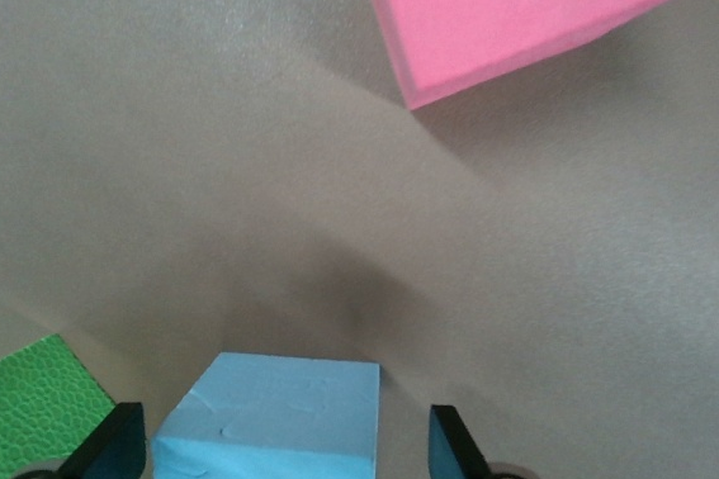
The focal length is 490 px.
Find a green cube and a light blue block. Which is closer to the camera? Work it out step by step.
Green cube: at (29, 407), depth ~ 17.1 cm
Light blue block: at (264, 454), depth ~ 13.0 cm
Depths: 13.0 < 17.1
Closer: light blue block
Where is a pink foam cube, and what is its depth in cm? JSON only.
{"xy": [469, 8], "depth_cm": 10.1}
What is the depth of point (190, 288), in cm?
18.8
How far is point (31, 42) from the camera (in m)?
0.18
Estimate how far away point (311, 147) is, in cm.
17.1
